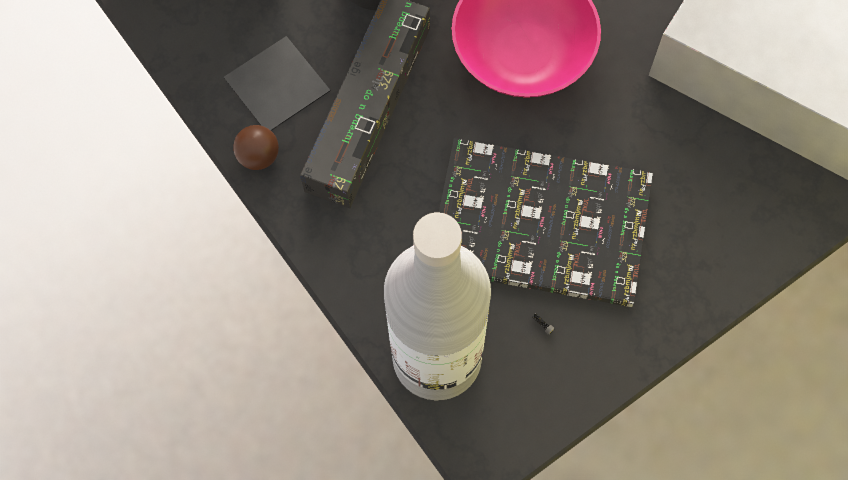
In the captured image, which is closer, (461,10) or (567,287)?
(567,287)

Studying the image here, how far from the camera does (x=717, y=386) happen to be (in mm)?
1647

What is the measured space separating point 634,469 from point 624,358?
61.5 centimetres

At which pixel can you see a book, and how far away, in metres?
(549, 219), 1.070 metres

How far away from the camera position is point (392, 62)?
109.1 cm

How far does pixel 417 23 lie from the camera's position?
110.5cm

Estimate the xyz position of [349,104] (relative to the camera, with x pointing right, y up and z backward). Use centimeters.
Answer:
(-6.6, 11.9, -107.8)

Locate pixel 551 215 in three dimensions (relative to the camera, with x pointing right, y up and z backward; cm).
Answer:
(11.2, 2.1, -107.1)

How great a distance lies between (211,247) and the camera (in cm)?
172.1

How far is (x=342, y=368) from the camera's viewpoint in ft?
5.447

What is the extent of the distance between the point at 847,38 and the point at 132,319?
1.033 meters

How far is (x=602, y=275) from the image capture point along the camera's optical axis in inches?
41.41

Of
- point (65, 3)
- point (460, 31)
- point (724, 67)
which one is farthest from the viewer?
point (65, 3)

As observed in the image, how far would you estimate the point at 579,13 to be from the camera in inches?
44.33

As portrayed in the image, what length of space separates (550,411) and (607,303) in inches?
4.24

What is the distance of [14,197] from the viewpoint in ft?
5.741

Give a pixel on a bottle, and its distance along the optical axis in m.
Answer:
[437,311], 0.828 m

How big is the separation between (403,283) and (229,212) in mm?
945
